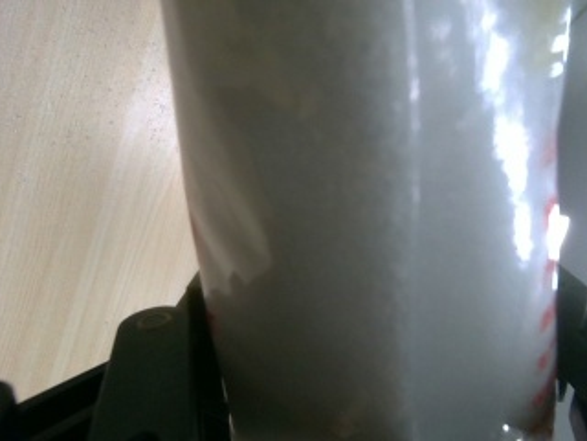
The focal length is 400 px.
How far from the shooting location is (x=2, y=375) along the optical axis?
0.207 m

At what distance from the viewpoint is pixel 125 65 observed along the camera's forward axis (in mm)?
216

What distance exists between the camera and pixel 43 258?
0.676 ft

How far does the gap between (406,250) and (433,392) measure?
0.075 feet

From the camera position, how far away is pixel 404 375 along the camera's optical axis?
0.059 meters

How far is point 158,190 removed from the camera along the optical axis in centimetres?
28.6

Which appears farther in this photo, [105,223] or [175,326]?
[105,223]

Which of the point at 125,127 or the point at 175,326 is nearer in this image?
the point at 175,326

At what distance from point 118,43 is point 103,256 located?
0.122m

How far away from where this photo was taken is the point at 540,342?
6.2cm

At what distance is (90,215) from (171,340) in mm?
184

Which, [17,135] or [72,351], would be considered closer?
[17,135]

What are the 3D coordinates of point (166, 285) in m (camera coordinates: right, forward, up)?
(-0.106, 0.345, -0.055)

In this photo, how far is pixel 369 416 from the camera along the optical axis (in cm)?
6.0

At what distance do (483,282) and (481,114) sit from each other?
2.5 cm

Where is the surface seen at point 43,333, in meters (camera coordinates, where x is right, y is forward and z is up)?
(-0.132, 0.223, -0.060)

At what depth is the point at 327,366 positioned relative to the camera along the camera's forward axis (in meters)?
0.062
